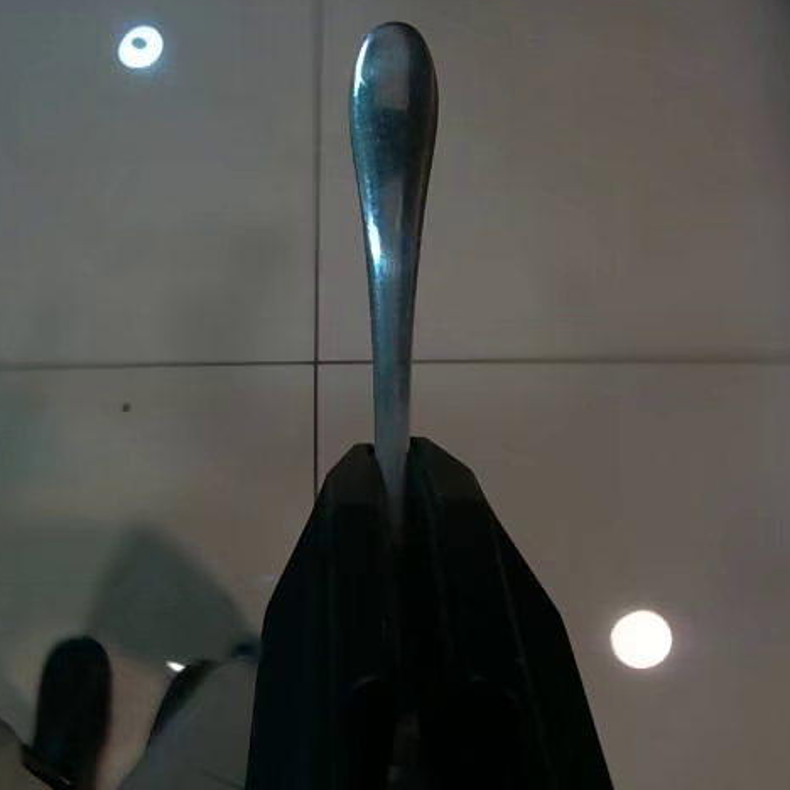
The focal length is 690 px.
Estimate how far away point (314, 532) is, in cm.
8.1
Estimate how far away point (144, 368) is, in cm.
76.9
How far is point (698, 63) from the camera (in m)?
0.873
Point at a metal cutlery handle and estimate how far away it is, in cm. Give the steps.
Pixel: (390, 201)
Opposite edges: (394, 22), (394, 500)
Size in pixels = 500 - 22 = 478 px
True size ≈ 7.3 cm
Distance from the camera = focal length × true size / size in pixels = 690 × 7.3 / 478 = 10.5 cm
